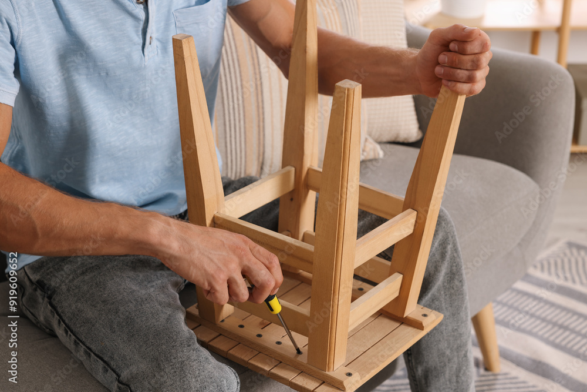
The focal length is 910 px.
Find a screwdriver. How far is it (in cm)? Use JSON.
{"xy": [276, 311], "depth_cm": 121.7}
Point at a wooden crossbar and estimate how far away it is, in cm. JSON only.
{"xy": [271, 242], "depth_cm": 120.6}
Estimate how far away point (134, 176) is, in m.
1.433
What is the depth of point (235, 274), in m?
1.151
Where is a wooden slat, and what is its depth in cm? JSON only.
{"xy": [336, 231], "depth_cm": 111.3}
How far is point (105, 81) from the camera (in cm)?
135.3
